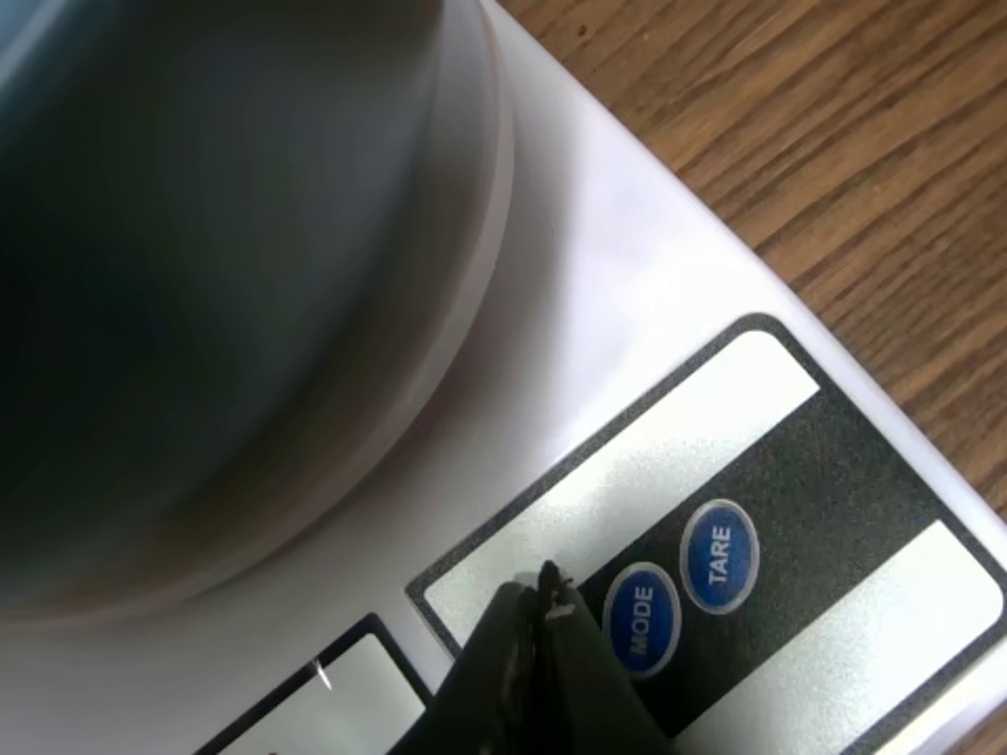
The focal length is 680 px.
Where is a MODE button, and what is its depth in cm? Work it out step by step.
Location: (640, 617)
Opposite edges: (643, 563), (643, 678)
Span in the image = 678 - 563 = 115 px
True span ≈ 1.6 cm
Depth = focal length · true span / span in the image = 680 · 1.6 / 115 = 9.5 cm
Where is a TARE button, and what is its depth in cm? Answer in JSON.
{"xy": [718, 554], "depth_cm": 9.6}
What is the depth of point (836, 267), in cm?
12.3
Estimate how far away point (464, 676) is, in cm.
6.7
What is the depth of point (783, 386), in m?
0.10
